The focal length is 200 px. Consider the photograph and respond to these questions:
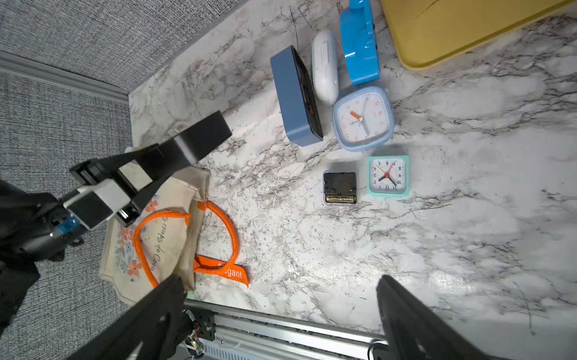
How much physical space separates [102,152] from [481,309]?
1.061m

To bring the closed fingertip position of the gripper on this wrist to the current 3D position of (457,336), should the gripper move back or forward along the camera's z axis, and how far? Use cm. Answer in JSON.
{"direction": "back", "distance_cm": 3.5}

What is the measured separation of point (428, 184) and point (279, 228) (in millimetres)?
291

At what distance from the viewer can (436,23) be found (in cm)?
31.4

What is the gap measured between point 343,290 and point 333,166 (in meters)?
0.221

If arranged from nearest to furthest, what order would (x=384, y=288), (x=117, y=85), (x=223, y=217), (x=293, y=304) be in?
(x=384, y=288) → (x=293, y=304) → (x=223, y=217) → (x=117, y=85)

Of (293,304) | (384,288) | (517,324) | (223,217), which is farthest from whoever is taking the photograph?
(223,217)

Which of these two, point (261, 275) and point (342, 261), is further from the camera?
point (261, 275)

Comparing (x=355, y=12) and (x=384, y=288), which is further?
(x=355, y=12)

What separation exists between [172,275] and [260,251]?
1.330ft

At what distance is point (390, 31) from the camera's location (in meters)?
0.344

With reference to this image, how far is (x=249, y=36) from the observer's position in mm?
506

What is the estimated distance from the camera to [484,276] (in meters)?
0.286

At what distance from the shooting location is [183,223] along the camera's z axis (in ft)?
1.730

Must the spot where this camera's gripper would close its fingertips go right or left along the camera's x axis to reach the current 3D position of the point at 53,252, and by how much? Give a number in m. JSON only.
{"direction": "left", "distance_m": 0.303}

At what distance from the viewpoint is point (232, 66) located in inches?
20.88

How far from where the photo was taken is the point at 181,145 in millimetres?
275

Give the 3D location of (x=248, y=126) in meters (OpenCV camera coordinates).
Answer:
(-0.081, -0.113, 0.500)

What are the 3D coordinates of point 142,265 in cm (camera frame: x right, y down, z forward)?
(-36.7, 22.3, 53.3)

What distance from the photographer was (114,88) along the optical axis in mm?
759

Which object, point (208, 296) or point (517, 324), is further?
point (208, 296)

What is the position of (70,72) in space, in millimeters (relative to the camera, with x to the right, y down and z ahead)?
(-689, -311, 657)

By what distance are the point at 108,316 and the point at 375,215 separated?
0.920 meters

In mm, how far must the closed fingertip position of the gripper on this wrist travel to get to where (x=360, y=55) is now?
301

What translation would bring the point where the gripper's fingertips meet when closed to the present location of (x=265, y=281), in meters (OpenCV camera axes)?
(-0.038, 0.181, 0.375)

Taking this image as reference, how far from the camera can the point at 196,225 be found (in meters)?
0.557

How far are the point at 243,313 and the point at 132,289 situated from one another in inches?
12.25
